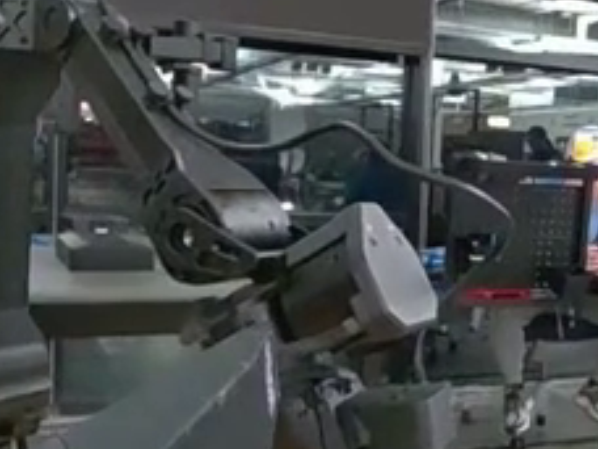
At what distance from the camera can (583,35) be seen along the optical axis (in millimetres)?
3839

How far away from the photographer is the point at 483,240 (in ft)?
8.03

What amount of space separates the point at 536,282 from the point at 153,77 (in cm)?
215.2

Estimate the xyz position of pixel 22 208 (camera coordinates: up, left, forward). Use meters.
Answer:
(0.012, 0.194, 0.650)

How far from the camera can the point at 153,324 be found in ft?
3.59

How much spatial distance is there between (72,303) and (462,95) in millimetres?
2903

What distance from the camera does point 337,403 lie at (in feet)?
1.58

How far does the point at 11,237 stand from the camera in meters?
0.65

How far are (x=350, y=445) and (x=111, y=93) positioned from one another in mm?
273

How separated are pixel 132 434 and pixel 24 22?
1.865 feet

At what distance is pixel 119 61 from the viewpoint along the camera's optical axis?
0.58m

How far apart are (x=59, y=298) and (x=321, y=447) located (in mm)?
662

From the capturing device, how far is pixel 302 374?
487 millimetres

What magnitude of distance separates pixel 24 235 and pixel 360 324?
300mm

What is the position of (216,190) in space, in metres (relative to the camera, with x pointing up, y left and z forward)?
(0.021, 0.047, 0.527)

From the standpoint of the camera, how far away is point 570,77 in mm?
3828

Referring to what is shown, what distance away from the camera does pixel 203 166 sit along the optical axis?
0.54 meters

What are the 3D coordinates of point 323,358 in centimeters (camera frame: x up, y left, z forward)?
(-7.6, -1.6, 49.2)
